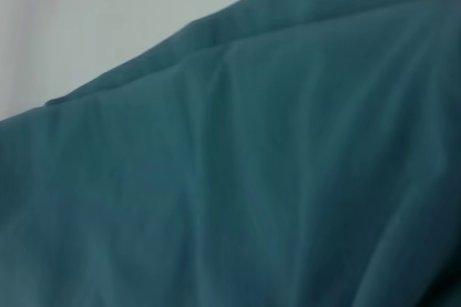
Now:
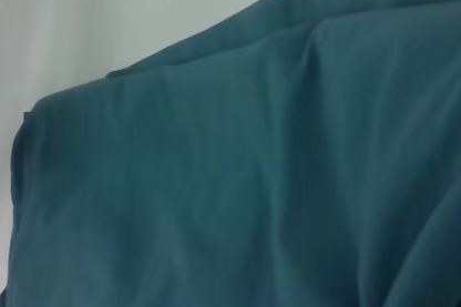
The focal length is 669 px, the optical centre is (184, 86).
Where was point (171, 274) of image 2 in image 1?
[99, 303]
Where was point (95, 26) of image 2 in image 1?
[36, 55]
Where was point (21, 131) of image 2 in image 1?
out of view
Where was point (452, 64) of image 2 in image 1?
[360, 75]
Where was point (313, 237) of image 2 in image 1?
[235, 256]
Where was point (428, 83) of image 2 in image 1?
[338, 95]
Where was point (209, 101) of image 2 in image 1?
[140, 124]
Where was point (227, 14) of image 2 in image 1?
[160, 39]
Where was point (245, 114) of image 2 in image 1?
[173, 135]
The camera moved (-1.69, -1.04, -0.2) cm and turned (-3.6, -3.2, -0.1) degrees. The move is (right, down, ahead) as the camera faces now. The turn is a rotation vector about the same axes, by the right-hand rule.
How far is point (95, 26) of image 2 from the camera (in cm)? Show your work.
Match in image 1: (36, 55)
Lens distortion: small
Corrected for the turn = (36, 55) rotated by (3.6, 3.2, 0.1) degrees = (74, 13)
Shift in x = 74 - 95 = -21 px
Pixels from centre = 74 - 184 = -110 px
Depth = (focal length * move right - pixels from centre * move ahead) / shift = (669 * (-1.69) - (-110) * (-0.2)) / (-21) = (-1130.61 - 22) / (-21) = -1152.61 / (-21) = 54.9 cm
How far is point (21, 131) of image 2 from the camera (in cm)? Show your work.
Match in image 1: out of view, so can't triangulate
Estimated depth ≈ 58.7 cm
